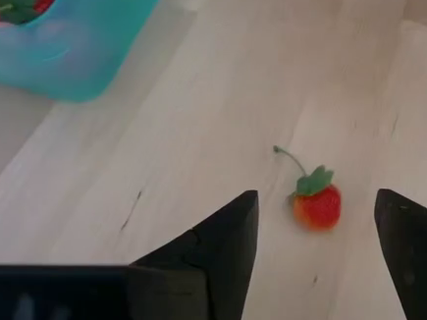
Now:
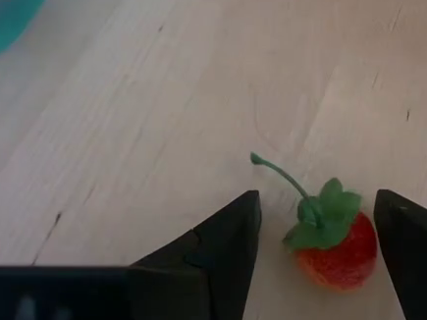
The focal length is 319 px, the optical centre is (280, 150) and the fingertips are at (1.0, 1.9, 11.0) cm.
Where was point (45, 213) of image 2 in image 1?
[131, 192]
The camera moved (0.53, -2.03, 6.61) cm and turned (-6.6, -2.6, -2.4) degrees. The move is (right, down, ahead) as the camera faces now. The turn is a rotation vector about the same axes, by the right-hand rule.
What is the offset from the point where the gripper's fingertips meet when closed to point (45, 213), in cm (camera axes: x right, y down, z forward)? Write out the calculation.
In image 1: (131, 192)
Lens distortion: small
With the camera's turn undone = (131, 192) rotated by (6.6, 2.6, 2.4) degrees = (148, 149)
Disparity in x = 148 - 45 = 103 px
Pixels from centre = 148 - 280 = -132 px
Depth = (focal length * move right - pixels from centre * move ahead) / disparity = (319 * 0.53 - (-132) * 6.61) / 103 = (169.07 - (-872.52)) / 103 = 1041.59 / 103 = 10.1 cm
Right of the camera = (x - centre x) * depth / focal length = (45 - 280) * 10.1 / 319 = -7.4 cm
Down from the camera = (y - centre y) * depth / focal length = (213 - 150) * 10.1 / 319 = 2.0 cm
Offset = (right, down, depth) - fingertips = (-7.4, 2.0, 10.1) - (1.0, 1.9, 11.0) = (-8.4, 0.1, -0.9) cm
Is that point where the fingertips would close? no
